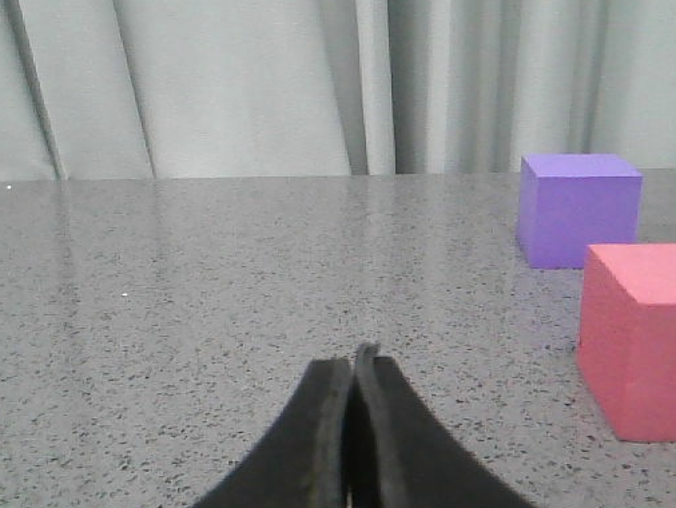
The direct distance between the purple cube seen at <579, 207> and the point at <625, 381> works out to 17 cm.
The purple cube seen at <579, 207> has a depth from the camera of 40 cm.
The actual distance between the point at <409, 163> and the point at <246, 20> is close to 21 cm.
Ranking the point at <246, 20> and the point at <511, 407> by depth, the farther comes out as the point at <246, 20>.
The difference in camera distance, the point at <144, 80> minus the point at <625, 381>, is 39 cm.
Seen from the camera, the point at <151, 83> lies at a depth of 64 cm.
